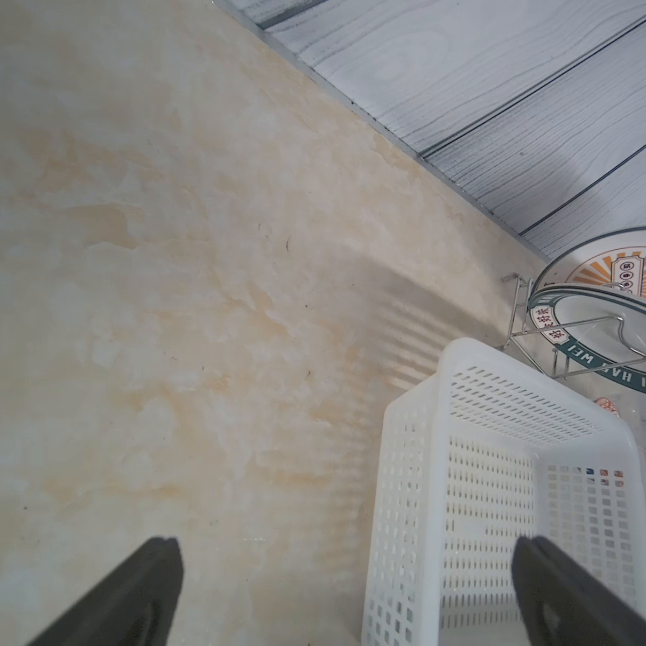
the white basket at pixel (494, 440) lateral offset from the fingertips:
Right: 0.185 meters.
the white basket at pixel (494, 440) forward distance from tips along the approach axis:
0.263 meters.
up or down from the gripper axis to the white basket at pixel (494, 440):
Down.
